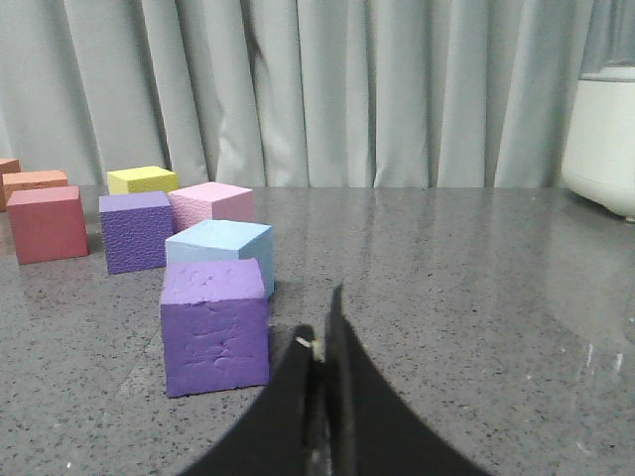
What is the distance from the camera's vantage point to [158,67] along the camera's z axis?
0.717 meters

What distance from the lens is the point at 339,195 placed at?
2.391 feet

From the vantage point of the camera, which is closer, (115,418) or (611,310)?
(115,418)

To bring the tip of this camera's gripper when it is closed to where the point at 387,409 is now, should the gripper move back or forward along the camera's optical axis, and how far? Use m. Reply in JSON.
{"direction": "back", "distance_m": 0.039}

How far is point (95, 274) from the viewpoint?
44.9cm

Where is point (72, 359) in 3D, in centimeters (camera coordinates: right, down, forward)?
(-15.6, 8.6, 31.8)

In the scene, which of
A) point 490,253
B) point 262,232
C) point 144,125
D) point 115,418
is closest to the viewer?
point 115,418

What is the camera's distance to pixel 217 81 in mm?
733

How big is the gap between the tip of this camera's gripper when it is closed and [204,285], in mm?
186

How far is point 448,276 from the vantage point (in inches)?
17.52

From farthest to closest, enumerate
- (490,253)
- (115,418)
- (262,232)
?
(490,253)
(262,232)
(115,418)

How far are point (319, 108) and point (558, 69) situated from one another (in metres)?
0.351

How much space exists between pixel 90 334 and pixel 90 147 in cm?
51.1

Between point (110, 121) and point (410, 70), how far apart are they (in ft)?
1.487

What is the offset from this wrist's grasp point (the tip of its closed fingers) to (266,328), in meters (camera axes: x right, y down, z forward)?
(-0.031, 0.027, 0.165)

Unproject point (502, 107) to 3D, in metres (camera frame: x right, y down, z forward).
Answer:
(0.284, -0.180, 0.743)

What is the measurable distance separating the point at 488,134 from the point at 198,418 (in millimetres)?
641

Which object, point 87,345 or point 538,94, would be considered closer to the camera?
point 87,345

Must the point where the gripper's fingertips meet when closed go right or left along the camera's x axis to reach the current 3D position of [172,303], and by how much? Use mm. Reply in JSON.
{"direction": "left", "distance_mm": 80}

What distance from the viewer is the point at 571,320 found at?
0.366m

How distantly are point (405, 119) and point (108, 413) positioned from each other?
58.9cm

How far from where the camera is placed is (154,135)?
2.482 ft

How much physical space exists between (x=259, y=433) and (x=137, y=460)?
0.656 feet

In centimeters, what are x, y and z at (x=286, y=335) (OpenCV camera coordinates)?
(-2.0, 7.7, 34.5)

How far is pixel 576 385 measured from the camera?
293 mm

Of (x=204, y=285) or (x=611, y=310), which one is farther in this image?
(x=611, y=310)

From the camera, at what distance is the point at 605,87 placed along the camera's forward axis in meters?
0.582
